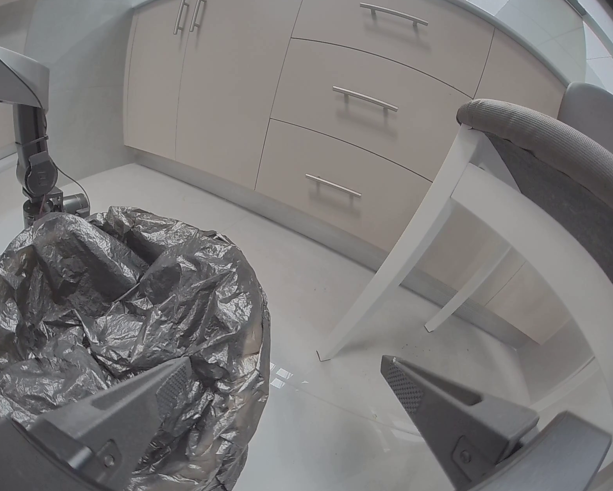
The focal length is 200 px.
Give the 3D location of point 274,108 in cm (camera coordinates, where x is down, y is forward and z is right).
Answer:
(-36.6, 48.2, -7.7)

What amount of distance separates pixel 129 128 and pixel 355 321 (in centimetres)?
114.4

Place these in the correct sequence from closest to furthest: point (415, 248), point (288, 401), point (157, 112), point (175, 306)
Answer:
point (175, 306), point (415, 248), point (288, 401), point (157, 112)

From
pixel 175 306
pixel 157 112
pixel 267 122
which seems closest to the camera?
pixel 175 306

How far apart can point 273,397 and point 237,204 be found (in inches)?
25.64

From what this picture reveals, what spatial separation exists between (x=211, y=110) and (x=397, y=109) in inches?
20.70

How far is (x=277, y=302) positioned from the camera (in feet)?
1.468

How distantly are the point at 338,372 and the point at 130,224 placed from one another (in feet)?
1.348

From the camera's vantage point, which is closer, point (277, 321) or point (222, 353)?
point (222, 353)

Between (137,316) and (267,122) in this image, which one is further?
(267,122)

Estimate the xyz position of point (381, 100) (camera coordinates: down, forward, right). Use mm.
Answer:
(-331, 402, 179)

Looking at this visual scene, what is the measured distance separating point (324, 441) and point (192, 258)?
346 millimetres

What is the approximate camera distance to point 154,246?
0.149 metres

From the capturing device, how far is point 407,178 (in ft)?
1.539

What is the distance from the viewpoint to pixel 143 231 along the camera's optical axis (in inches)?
5.79

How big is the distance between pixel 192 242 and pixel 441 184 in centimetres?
23.7

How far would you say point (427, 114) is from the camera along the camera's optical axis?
385 mm

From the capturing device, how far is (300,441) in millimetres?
234

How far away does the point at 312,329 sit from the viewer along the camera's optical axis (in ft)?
1.374

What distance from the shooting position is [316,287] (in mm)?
527

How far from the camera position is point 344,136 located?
47.1 centimetres

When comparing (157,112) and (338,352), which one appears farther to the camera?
(157,112)

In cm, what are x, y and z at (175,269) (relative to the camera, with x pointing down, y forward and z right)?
(1.6, 12.2, -9.0)
